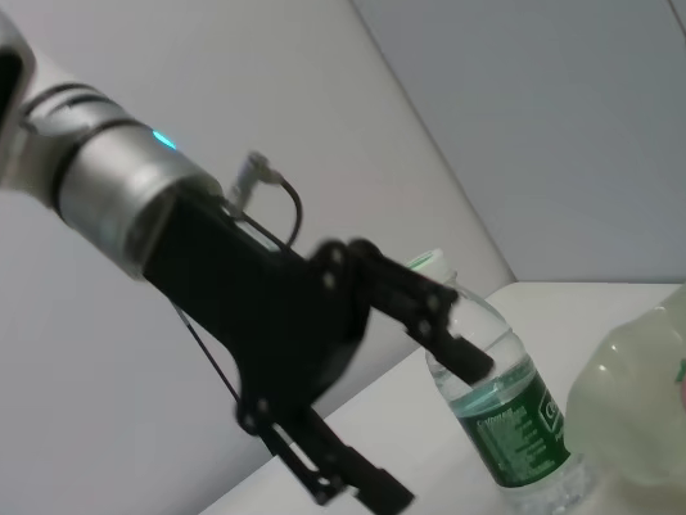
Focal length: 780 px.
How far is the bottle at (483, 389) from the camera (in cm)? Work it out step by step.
Actual size ≈ 5.7 cm
Opposite edges: (452, 409), (530, 361)
Apparent size = √((530 − 452)² + (409 − 361)²) = 92 px
Depth = focal length × actual size ÷ apparent size = 780 × 5.7 ÷ 92 = 48.3 cm
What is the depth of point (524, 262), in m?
0.914
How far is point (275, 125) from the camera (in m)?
0.877
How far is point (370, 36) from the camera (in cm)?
90.4
